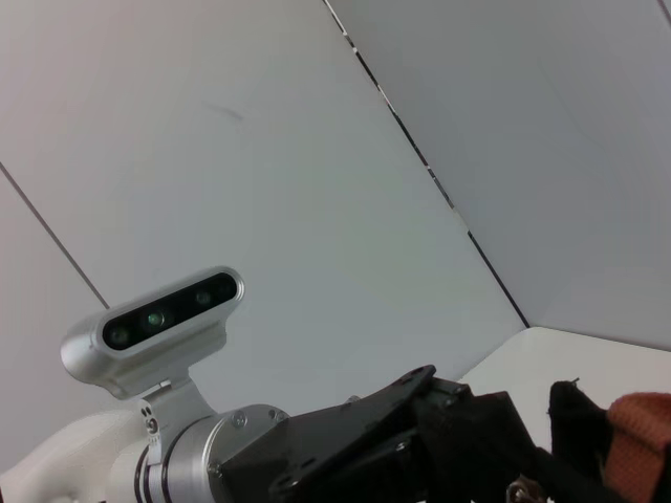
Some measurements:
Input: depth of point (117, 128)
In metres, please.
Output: 0.708
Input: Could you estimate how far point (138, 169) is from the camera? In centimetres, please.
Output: 71.7
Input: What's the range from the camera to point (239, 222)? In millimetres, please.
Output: 751
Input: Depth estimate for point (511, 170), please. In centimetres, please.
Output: 67.5
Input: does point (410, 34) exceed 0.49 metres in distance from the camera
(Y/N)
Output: Y
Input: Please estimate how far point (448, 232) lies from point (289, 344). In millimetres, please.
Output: 250
